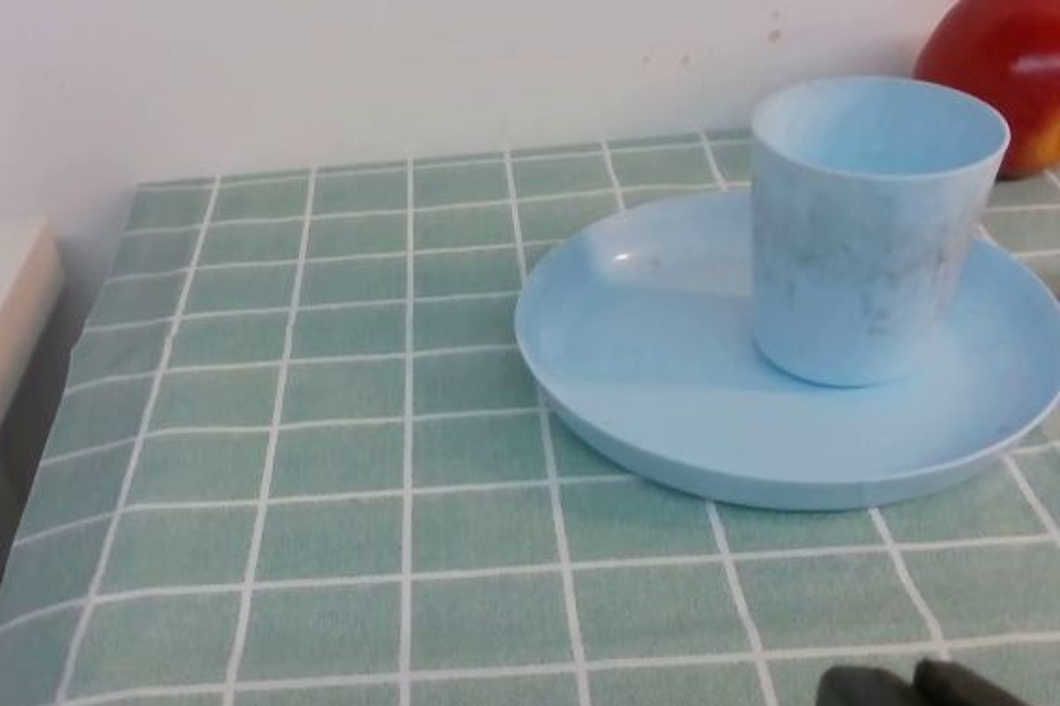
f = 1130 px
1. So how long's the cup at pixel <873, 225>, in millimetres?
88 millimetres
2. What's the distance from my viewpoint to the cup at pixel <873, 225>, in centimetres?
29.8 centimetres
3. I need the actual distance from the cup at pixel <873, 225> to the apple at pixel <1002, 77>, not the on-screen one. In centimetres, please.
14.4 centimetres
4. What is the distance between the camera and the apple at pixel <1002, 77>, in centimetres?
39.5 centimetres
